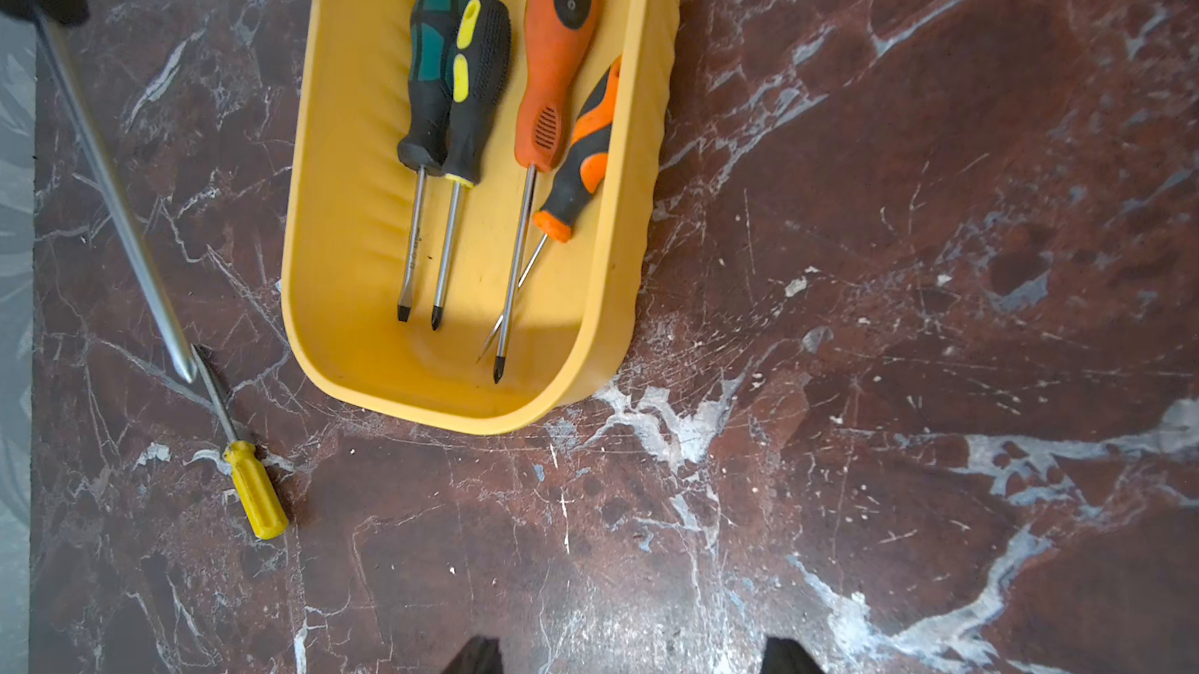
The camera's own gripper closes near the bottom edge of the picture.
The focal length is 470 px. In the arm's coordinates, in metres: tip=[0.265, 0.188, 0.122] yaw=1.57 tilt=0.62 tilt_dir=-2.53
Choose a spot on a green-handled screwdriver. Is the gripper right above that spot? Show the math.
Green-handled screwdriver: at (421, 157)
Where the gripper would land: (732, 525)
Offset right in the image ≈ -0.155 m
Offset up in the image ≈ 0.168 m
Image right, in the arm's axes = (cos(yaw), sin(yaw)) = (cos(1.57), sin(1.57)) = (0.001, 1.000)
Image up, in the arm's axes = (-sin(yaw), cos(yaw)) = (-1.000, 0.001)
Move = offset right × image right + offset up × image up = -0.155 × (0.001, 1.000) + 0.168 × (-1.000, 0.001) = (-0.168, -0.155) m
Goal = tip + move = (0.265, 0.188) + (-0.168, -0.155) = (0.097, 0.033) m
Length of the move = √((-0.168)² + (-0.155)²) = 0.229 m
Lined up (within 0.02 m)? 0.229 ≥ 0.02, so no
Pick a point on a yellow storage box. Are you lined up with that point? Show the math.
Yellow storage box: at (403, 369)
Where the gripper would land: (732, 525)
Offset right in the image ≈ -0.162 m
Offset up in the image ≈ 0.065 m
Image right, in the arm's axes = (cos(yaw), sin(yaw)) = (cos(1.57), sin(1.57)) = (0.001, 1.000)
Image up, in the arm's axes = (-sin(yaw), cos(yaw)) = (-1.000, 0.001)
Move = offset right × image right + offset up × image up = -0.162 × (0.001, 1.000) + 0.065 × (-1.000, 0.001) = (-0.065, -0.162) m
Goal = tip + move = (0.265, 0.188) + (-0.065, -0.162) = (0.200, 0.026) m
Length of the move = √((-0.065)² + (-0.162)²) = 0.175 m
Lined up (within 0.02 m)? 0.175 ≥ 0.02, so no
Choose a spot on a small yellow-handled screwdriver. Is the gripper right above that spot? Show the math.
Small yellow-handled screwdriver: at (252, 479)
Where the gripper would land: (732, 525)
Offset right in the image ≈ -0.307 m
Offset up in the image ≈ 0.003 m
Image right, in the arm's axes = (cos(yaw), sin(yaw)) = (cos(1.57), sin(1.57)) = (0.001, 1.000)
Image up, in the arm's axes = (-sin(yaw), cos(yaw)) = (-1.000, 0.001)
Move = offset right × image right + offset up × image up = -0.307 × (0.001, 1.000) + 0.003 × (-1.000, 0.001) = (-0.003, -0.307) m
Goal = tip + move = (0.265, 0.188) + (-0.003, -0.307) = (0.262, -0.119) m
Length of the move = √((-0.003)² + (-0.307)²) = 0.307 m
Lined up (within 0.02 m)? 0.307 ≥ 0.02, so no
